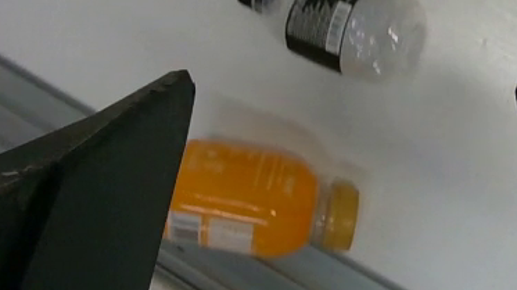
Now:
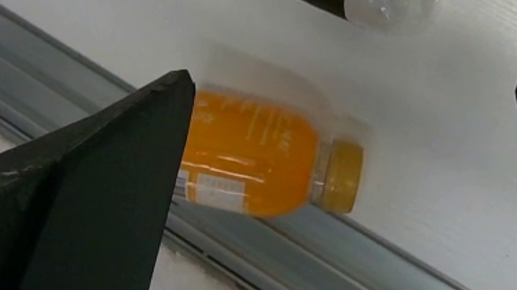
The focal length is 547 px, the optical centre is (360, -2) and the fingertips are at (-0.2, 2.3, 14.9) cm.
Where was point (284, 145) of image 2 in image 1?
[287, 189]
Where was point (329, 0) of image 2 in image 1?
[326, 58]
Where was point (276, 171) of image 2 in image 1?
[280, 213]
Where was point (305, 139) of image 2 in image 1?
[306, 183]
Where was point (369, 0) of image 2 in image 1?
[362, 57]
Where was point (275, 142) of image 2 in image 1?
[279, 187]
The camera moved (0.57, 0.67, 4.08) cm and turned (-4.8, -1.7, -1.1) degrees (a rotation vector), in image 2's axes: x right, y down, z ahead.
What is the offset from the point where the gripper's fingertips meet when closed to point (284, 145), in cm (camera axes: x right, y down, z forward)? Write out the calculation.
Match in image 1: (287, 189)
Lens distortion: small
With the camera's turn undone = (287, 189) rotated by (4.8, 1.7, 1.1) degrees = (302, 137)
Parallax in x = 302 − 284 = 18 px
Pixels from centre = 302 − 360 = -58 px
Depth = (focal length × move right − pixels from centre × move ahead) / parallax = (547 × 0.57 − (-58) × 4.08) / 18 = (311.79 − (-236.64)) / 18 = 548.43 / 18 = 30.5 cm
Right of the camera = (x − centre x) × depth / focal length = (284 − 360) × 30.5 / 547 = -4.2 cm
Down from the camera = (y − centre y) × depth / focal length = (145 − (-2)) × 30.5 / 547 = 8.2 cm
From the fingertips = (right, down, depth) − fingertips = (-4.2, 8.2, 30.5) − (-0.2, 2.3, 14.9) = (-4.0, 5.9, 15.6) cm
Between the fingers? no
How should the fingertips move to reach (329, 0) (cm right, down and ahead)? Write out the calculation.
Match in image 1: (326, 58)
Lens distortion: small
With the camera's turn undone = (326, 58) rotated by (4.8, 1.7, 1.1) degrees = (342, 11)
Parallax in x = 342 − 329 = 13 px
Pixels from centre = 342 − 360 = -18 px
Depth = (focal length × move right − pixels from centre × move ahead) / parallax = (547 × 0.57 − (-18) × 4.08) / 13 = (311.79 − (-73.44)) / 13 = 385.23 / 13 = 29.6 cm
Right of the camera = (x − centre x) × depth / focal length = (329 − 360) × 29.6 / 547 = -1.7 cm
Down from the camera = (y − centre y) × depth / focal length = (0 − (-2)) × 29.6 / 547 = 0.1 cm
From the fingertips = (right, down, depth) − fingertips = (-1.7, 0.1, 29.6) − (-0.2, 2.3, 14.9) = (-1.5, -2.2, 14.7) cm
Between the fingers? no
